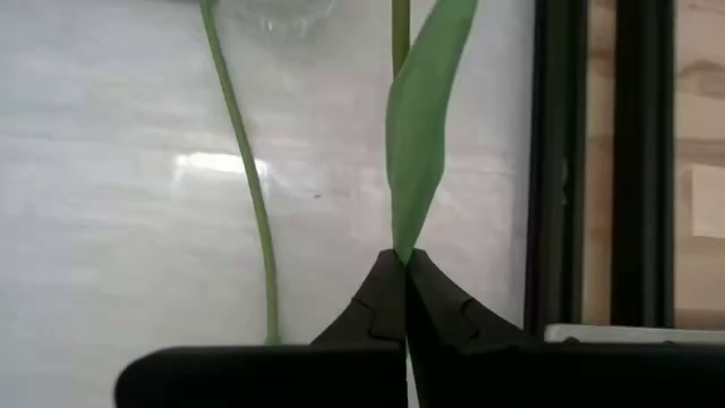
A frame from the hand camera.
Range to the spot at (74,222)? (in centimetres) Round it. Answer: 16 centimetres
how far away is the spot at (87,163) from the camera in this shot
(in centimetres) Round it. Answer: 16 centimetres
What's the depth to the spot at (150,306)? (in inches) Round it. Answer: 6 inches
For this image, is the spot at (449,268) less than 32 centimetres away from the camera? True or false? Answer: true
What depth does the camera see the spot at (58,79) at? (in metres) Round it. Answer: 0.16 metres
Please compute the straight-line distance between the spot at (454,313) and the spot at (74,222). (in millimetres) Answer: 169 millimetres
